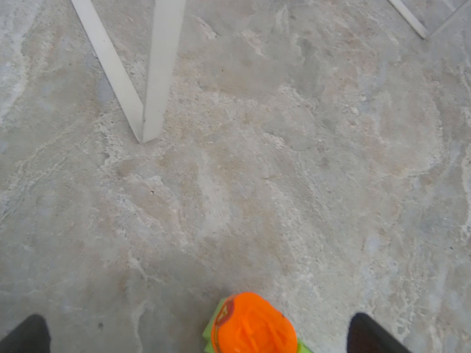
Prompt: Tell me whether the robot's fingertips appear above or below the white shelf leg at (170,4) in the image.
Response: Below.

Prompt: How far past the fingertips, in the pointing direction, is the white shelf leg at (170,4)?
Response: 4.7 cm.

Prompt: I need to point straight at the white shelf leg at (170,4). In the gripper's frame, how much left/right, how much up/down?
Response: Left by 0.8 cm, up by 8.2 cm.

